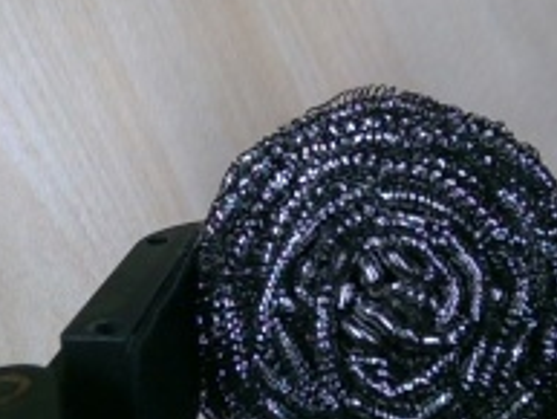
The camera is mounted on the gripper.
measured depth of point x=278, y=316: 8.1 cm.
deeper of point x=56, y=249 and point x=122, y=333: Point x=56, y=249.
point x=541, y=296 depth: 7.9 cm.
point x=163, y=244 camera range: 9.3 cm.
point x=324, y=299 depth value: 7.9 cm.
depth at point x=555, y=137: 13.9 cm.
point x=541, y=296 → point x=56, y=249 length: 10.6 cm.
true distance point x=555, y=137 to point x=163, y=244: 9.5 cm.
